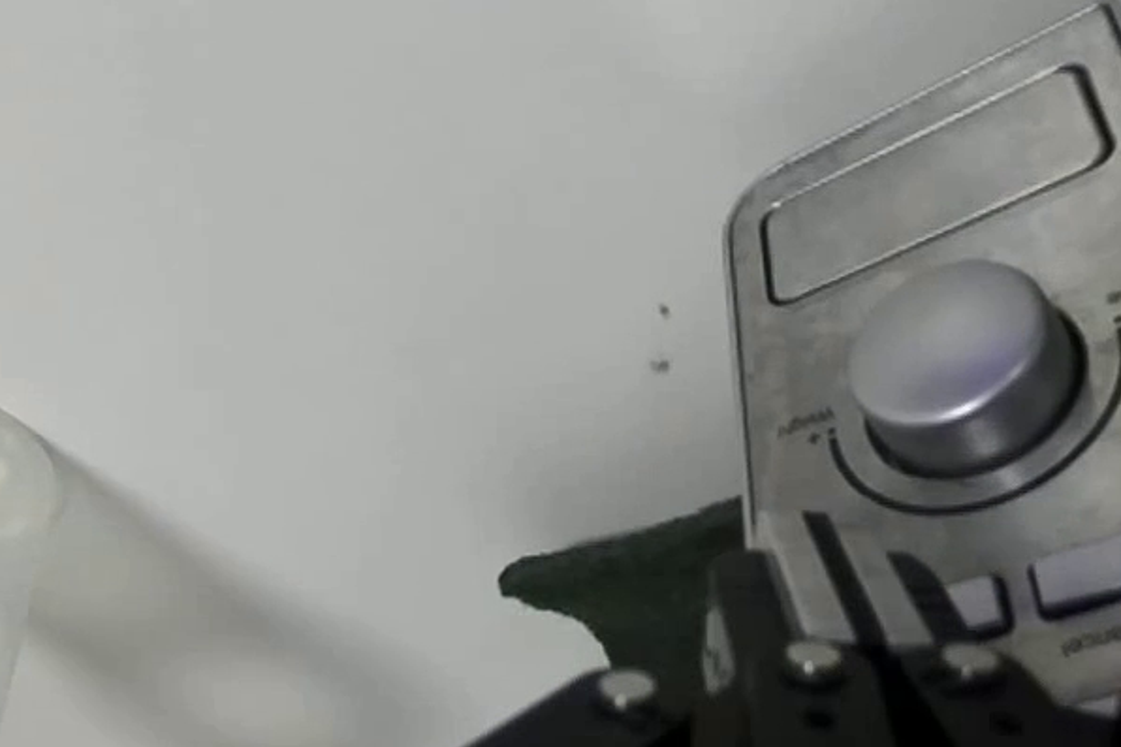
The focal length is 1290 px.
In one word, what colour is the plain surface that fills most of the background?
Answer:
White
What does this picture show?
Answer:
A silver control panel with a large dial and buttons sits on a pale surface beside a dark green piece of material, with black gripper parts at the bottom and a translucent whitish object at the left edge.
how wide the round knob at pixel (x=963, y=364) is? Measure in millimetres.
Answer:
31 millimeters or so.
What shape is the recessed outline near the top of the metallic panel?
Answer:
Rounded rectangle
